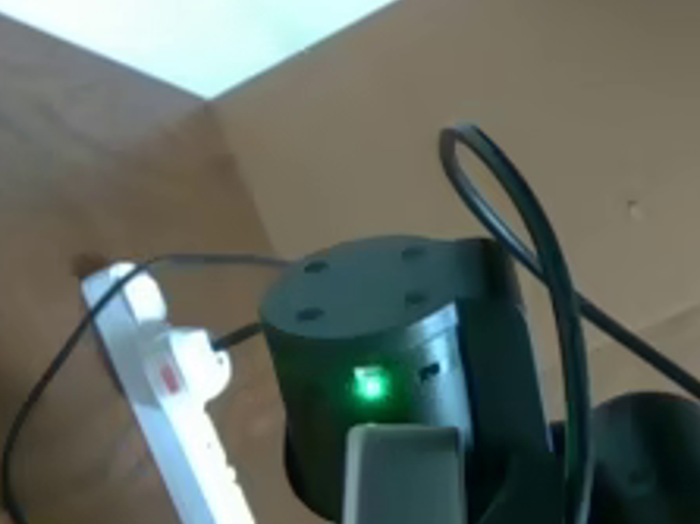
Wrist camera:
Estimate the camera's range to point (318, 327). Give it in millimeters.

257 mm

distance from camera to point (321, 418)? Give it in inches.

10.1 in

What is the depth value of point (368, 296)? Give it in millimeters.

271 mm

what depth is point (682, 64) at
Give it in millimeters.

986 mm

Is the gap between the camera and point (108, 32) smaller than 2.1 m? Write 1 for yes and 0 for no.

1

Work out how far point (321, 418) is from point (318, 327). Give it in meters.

0.023 m

